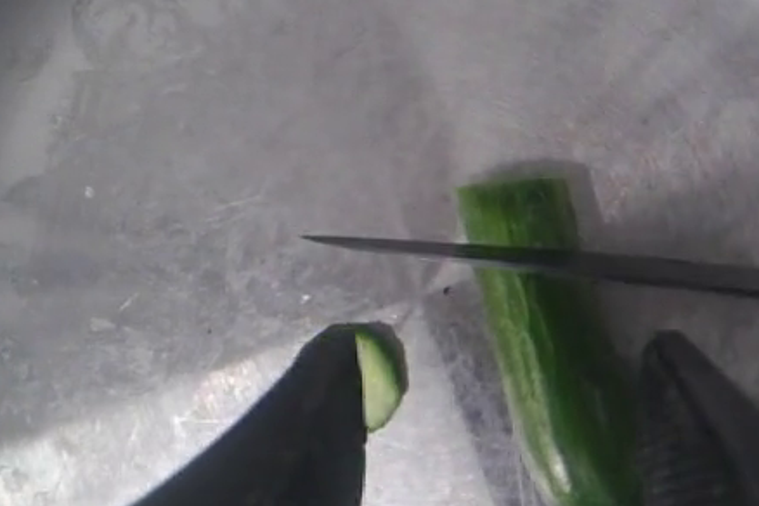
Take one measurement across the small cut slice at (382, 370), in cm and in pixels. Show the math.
Actual span ≈ 2.1 cm
Edges: (377, 326), (388, 420)
Span in the image = sqrt((388 - 377)^2 + (420 - 326)^2) = 95 px
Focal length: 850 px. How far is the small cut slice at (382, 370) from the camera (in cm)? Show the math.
Distance from the camera = focal length * actual span / span in the image = 850 * 2.1 / 95 = 18.8 cm
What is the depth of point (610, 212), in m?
0.19
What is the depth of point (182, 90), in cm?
20.2
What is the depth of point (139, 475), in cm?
19.1
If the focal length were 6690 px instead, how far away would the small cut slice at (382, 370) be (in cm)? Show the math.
Distance from the camera = focal length * actual span / span in the image = 6690 * 2.1 / 95 = 147.9 cm
